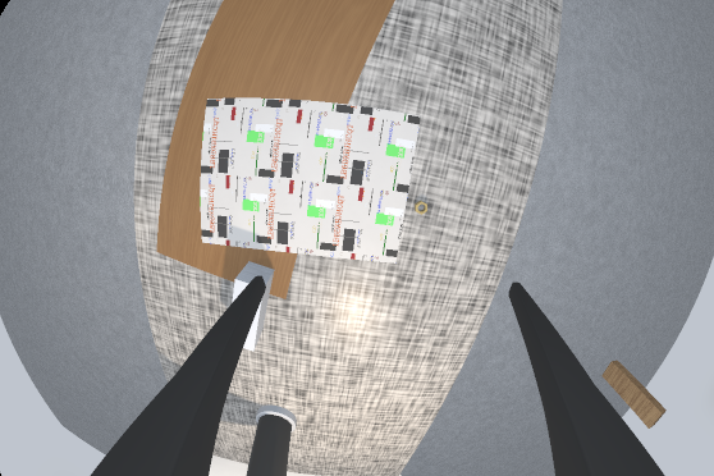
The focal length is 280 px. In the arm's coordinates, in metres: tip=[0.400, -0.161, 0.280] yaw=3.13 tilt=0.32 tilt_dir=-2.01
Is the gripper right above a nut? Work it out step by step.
Nut: pixel (417, 205)
Spot straight below the gripper: (361, 188)
Gap right in the image ≈ 0.074 m
Gap up in the image ≈ -0.021 m
Image right, in the arm's axes = (cos(yaw), sin(yaw)) = (cos(3.13), sin(3.13)) = (-1.000, 0.012)
Image up, in the arm's axes = (-sin(yaw), cos(yaw)) = (-0.012, -1.000)
Move = gap right × image right + gap up × image up = 0.074 × (-1.000, 0.012) + (-0.021) × (-0.012, -1.000) = (-0.074, 0.022) m
Goal = tip + move = (0.400, -0.161) + (-0.074, 0.022) = (0.326, -0.139) m
Length of the move = √((-0.074)² + 0.022²) = 0.077 m
Lined up (within 0.02 m)? 0.077 ≥ 0.02, so no
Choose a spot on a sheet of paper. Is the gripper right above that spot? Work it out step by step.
Sheet of paper: pixel (306, 177)
Spot straight below the gripper: (361, 188)
Gap right in the image ≈ -0.074 m
Gap up in the image ≈ 0.017 m
Image right, in the arm's axes = (cos(yaw), sin(yaw)) = (cos(3.13), sin(3.13)) = (-1.000, 0.012)
Image up, in the arm's axes = (-sin(yaw), cos(yaw)) = (-0.012, -1.000)
Move = gap right × image right + gap up × image up = -0.074 × (-1.000, 0.012) + 0.017 × (-0.012, -1.000) = (0.074, -0.018) m
Goal = tip + move = (0.400, -0.161) + (0.074, -0.018) = (0.474, -0.179) m
Length of the move = √(0.074² + (-0.018)²) = 0.076 m
Lined up (within 0.02 m)? 0.076 ≥ 0.02, so no
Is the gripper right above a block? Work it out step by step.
Block: pixel (239, 284)
Spot straight below the gripper: (361, 188)
Gap right in the image ≈ -0.165 m
Gap up in the image ≈ -0.109 m
Image right, in the arm's axes = (cos(yaw), sin(yaw)) = (cos(3.13), sin(3.13)) = (-1.000, 0.012)
Image up, in the arm's axes = (-sin(yaw), cos(yaw)) = (-0.012, -1.000)
Move = gap right × image right + gap up × image up = -0.165 × (-1.000, 0.012) + (-0.109) × (-0.012, -1.000) = (0.166, 0.107) m
Goal = tip + move = (0.400, -0.161) + (0.166, 0.107) = (0.566, -0.054) m
Length of the move = √(0.166² + 0.107²) = 0.197 m
Lined up (within 0.02 m)? 0.197 ≥ 0.02, so no
